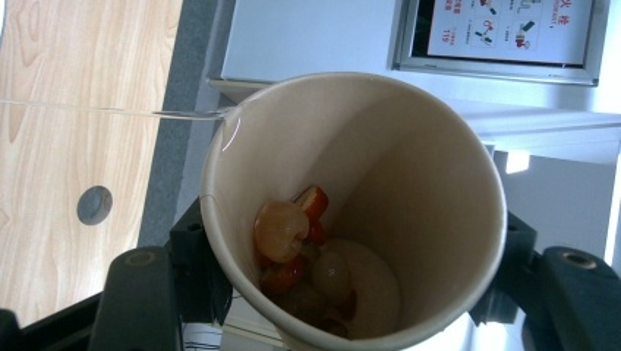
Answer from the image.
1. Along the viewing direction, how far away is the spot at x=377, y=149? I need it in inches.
4.7 inches
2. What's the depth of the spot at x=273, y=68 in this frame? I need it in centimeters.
155.9 centimeters
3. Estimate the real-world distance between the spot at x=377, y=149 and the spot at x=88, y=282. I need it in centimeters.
43.8 centimeters
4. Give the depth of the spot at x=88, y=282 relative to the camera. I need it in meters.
0.399 meters
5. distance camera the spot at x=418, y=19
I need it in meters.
1.390 meters
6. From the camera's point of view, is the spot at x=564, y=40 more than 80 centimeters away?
yes
